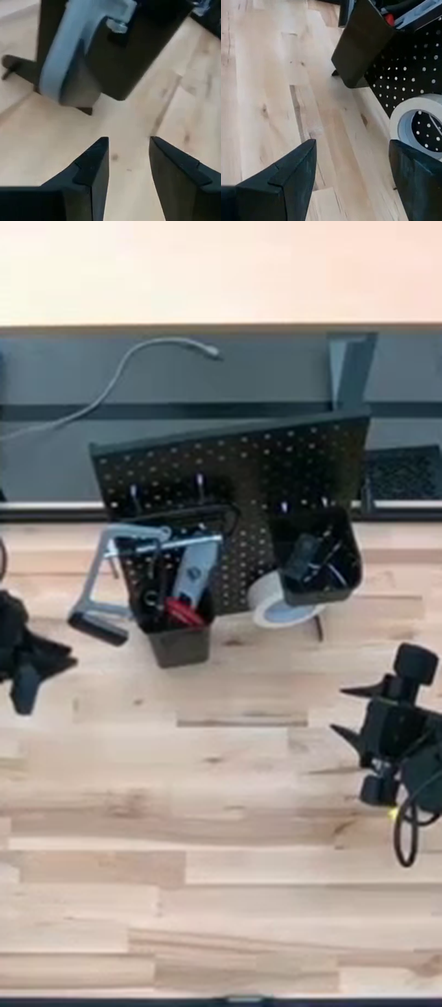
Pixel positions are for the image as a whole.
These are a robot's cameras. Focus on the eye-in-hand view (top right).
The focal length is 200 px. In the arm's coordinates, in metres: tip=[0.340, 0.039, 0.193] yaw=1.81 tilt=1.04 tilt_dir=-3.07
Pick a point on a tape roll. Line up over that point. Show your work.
Tape roll: at (433, 129)
Going straight down, the gripper lands at: (298, 213)
Offset right in the image ≈ 0.185 m
Offset up in the image ≈ 0.116 m
Image right, in the arm's axes = (cos(yaw), sin(yaw)) = (cos(1.81), sin(1.81)) = (-0.237, 0.972)
Image up, in the arm's axes = (-sin(yaw), cos(yaw)) = (-0.972, -0.237)
Move = offset right · image right + offset up · image up = 0.185 · (-0.237, 0.972) + 0.116 · (-0.972, -0.237) = (-0.157, 0.152) m
New position = tip + move = (0.340, 0.039) + (-0.157, 0.152) = (0.183, 0.191) m
Distance to move = √((-0.157)² + 0.152²) = 0.219 m
Already lined up (within 0.02 m)? 0.219 ≥ 0.02, so no
